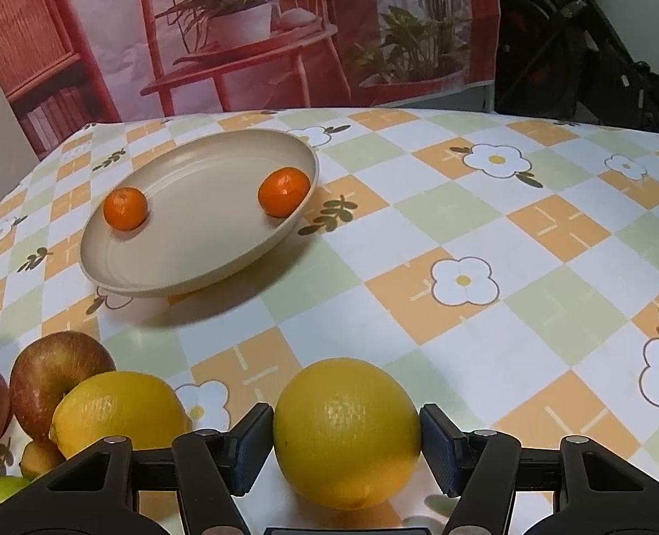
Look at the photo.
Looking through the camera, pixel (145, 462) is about 8.4 centimetres away.
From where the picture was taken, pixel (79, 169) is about 47.1 centimetres away.
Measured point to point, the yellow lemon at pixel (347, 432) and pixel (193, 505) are 5.7 centimetres apart.
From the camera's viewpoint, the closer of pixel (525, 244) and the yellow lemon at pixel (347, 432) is the yellow lemon at pixel (347, 432).
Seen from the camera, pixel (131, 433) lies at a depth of 14.7 centimetres.
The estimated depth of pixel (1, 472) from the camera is 18.6 centimetres.
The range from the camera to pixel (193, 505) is 6.3 centimetres.
